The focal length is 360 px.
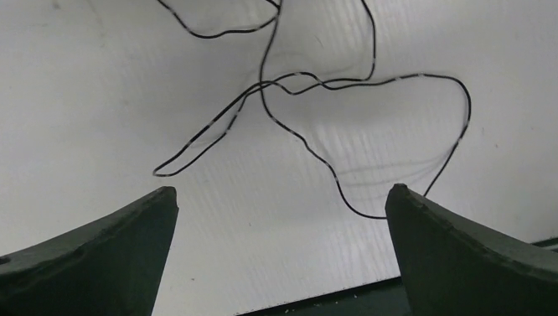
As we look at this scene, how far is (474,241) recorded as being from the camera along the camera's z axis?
86 millimetres

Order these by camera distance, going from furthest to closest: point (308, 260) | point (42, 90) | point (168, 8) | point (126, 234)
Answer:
point (308, 260) → point (42, 90) → point (168, 8) → point (126, 234)

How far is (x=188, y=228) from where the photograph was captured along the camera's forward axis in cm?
24.6

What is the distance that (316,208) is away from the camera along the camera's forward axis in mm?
234

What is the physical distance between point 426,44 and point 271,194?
12.5 cm

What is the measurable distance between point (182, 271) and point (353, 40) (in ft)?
0.635

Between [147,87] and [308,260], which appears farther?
[308,260]

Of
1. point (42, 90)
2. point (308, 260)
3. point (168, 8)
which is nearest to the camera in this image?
point (168, 8)

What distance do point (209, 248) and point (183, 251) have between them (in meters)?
0.019

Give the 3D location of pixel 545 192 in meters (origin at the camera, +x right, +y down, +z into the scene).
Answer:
(0.164, 0.021, 0.219)

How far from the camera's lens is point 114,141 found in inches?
8.82

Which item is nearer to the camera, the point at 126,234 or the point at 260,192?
the point at 126,234

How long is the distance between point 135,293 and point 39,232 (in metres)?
0.192

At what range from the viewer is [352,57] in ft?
0.643

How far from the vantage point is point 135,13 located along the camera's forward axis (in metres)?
0.194

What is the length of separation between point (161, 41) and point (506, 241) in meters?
0.185

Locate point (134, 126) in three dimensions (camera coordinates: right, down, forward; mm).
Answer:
(-87, -19, 219)

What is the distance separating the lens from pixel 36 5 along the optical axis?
0.641 ft

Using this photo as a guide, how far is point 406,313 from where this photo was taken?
0.262 m

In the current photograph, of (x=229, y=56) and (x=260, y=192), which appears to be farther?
(x=260, y=192)

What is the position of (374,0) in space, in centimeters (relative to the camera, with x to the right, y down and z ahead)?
(5.0, -8.2, 18.4)

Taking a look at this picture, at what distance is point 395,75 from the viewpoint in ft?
0.650

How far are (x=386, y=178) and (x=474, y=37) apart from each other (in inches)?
3.62
